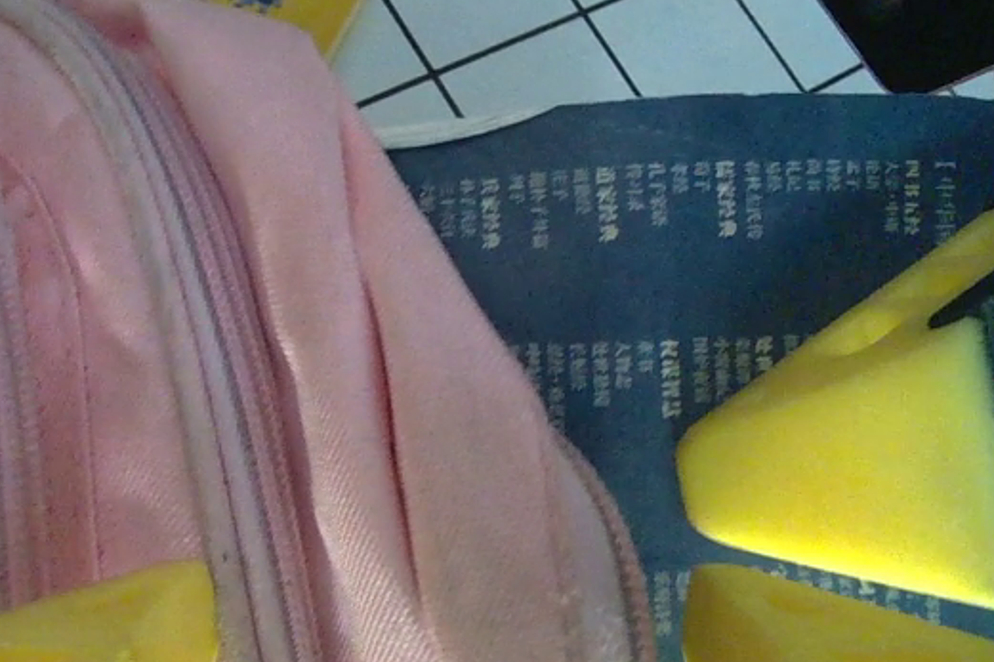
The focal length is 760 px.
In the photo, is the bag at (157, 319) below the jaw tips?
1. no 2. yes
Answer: 1
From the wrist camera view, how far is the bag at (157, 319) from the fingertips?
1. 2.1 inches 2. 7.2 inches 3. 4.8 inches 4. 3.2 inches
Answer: 1
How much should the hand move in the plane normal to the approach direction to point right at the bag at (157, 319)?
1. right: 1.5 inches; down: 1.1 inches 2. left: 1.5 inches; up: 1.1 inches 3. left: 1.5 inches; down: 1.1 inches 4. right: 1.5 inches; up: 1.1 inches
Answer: 2
